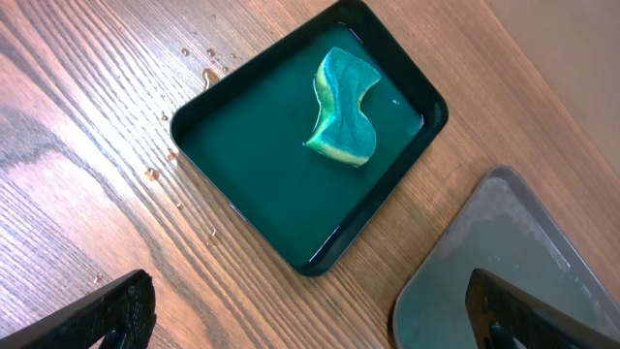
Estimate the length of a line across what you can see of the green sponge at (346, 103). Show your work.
True span ≈ 11.6 cm
Opposite edges: (337, 160), (354, 57)
Span in pixels = √((354 − 337)² + (160 − 57)²) = 104 px
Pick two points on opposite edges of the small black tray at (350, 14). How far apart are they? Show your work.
True span ≈ 18.8 cm
Opposite edges: (255, 58), (387, 197)
Span in pixels = √((387 − 255)² + (197 − 58)²) = 192 px
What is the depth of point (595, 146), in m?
0.550
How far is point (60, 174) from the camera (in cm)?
25.0
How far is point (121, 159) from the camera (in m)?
0.268
